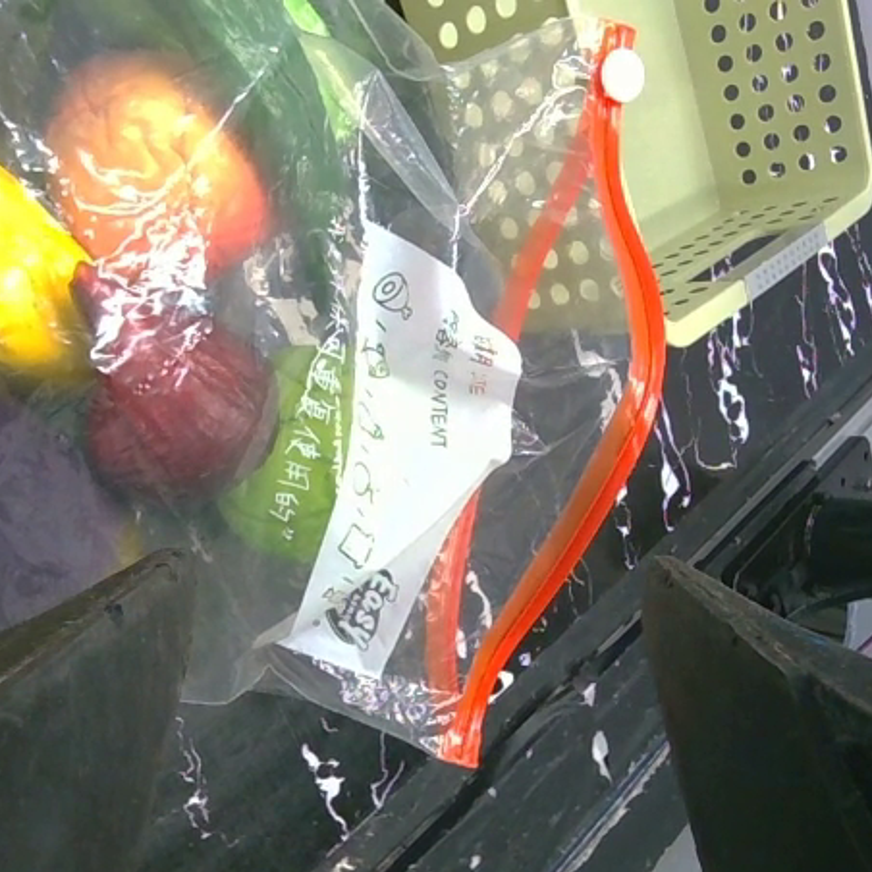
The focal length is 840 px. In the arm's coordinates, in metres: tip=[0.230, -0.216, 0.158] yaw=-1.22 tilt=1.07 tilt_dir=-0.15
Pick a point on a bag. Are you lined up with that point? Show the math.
Bag: at (122, 278)
Spot straight below the gripper: (219, 541)
Gap right in the image ~ -0.020 m
Gap up in the image ~ 0.064 m
Image right, in the arm's axes = (cos(yaw), sin(yaw)) = (cos(-1.22), sin(-1.22)) = (0.344, -0.939)
Image up, in the arm's axes = (-sin(yaw), cos(yaw)) = (0.939, 0.344)
Move = gap right * image right + gap up * image up = -0.020 * (0.344, -0.939) + 0.064 * (0.939, 0.344) = (0.053, 0.041) m
New position = tip + move = (0.230, -0.216) + (0.053, 0.041) = (0.283, -0.175) m
Distance to move = sqrt(0.053**2 + 0.041**2) = 0.067 m
Lined up (within 0.02 m)? 0.067 >= 0.02, so no
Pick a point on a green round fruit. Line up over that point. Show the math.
Green round fruit: at (276, 506)
Spot straight below the gripper: (219, 541)
Gap right in the image ~ 0.013 m
Gap up in the image ~ 0.009 m
Image right, in the arm's axes = (cos(yaw), sin(yaw)) = (cos(-1.22), sin(-1.22)) = (0.344, -0.939)
Image up, in the arm's axes = (-sin(yaw), cos(yaw)) = (0.939, 0.344)
Move = gap right * image right + gap up * image up = 0.013 * (0.344, -0.939) + 0.009 * (0.939, 0.344) = (0.013, -0.009) m
New position = tip + move = (0.230, -0.216) + (0.013, -0.009) = (0.243, -0.225) m
Distance to move = sqrt(0.013**2 + (-0.009)**2) = 0.016 m
Lined up before moving (within 0.02 m)? 0.016 < 0.02, so yes
